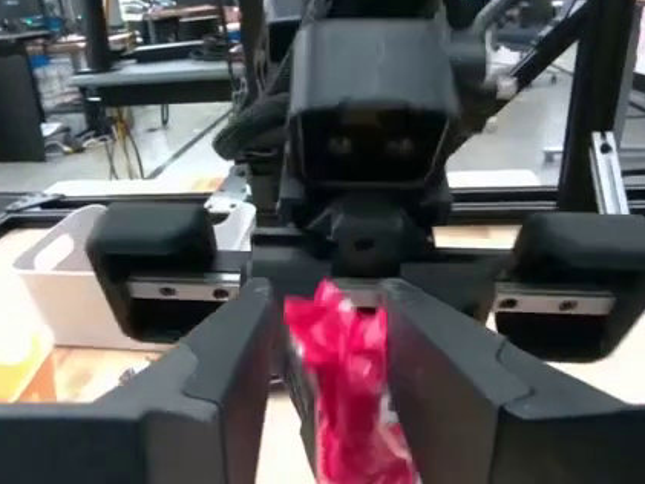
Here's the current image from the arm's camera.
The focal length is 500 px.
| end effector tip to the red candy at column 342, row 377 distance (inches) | 0.7 |
